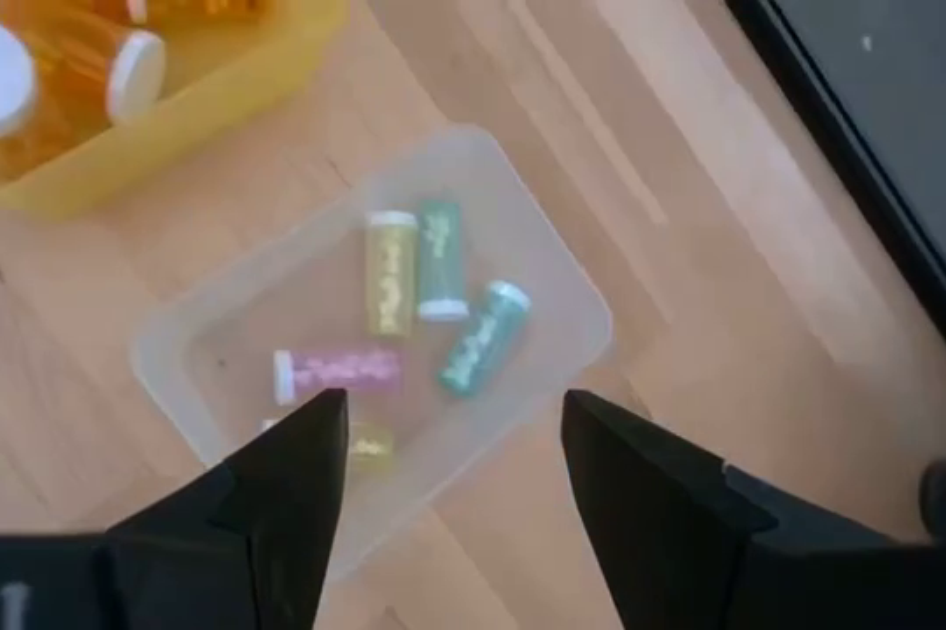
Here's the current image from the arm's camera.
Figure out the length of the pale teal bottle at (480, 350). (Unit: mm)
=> 67 millimeters.
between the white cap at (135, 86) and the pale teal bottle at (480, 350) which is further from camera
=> The pale teal bottle.
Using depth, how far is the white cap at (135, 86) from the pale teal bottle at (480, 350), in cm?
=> 20.8 centimeters.
